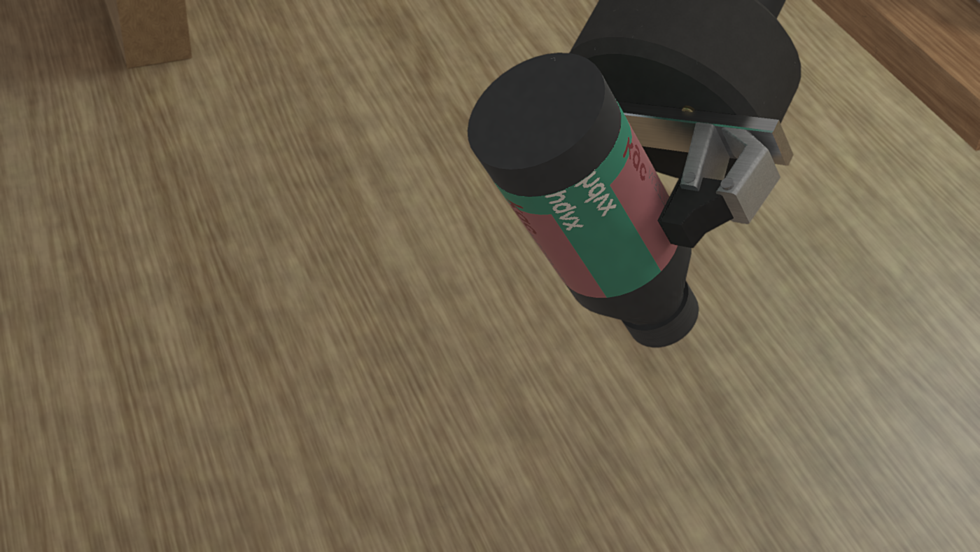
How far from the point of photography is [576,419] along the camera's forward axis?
5.953 ft

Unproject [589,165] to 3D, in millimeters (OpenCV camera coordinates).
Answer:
(32, -36, 449)

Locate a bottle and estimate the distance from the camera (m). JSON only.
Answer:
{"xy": [585, 192], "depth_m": 0.456}

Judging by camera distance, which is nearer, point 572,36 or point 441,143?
point 441,143

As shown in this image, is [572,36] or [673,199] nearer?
[673,199]

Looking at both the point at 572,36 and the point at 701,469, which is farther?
the point at 572,36

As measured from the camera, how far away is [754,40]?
1.623 feet

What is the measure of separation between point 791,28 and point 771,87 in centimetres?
220.5

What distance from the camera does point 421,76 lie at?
2.440 metres

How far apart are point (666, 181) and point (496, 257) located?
34.4 centimetres

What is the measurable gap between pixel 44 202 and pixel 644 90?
178.5cm

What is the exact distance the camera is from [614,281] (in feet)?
1.614

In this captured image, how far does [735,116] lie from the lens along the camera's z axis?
49.3cm

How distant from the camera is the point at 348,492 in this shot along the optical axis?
1.707 meters

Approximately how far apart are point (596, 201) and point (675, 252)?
5.3 centimetres

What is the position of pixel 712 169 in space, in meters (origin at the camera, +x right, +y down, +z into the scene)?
(0.080, -0.038, 0.495)

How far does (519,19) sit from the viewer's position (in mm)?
2606

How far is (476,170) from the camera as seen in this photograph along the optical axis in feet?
7.320
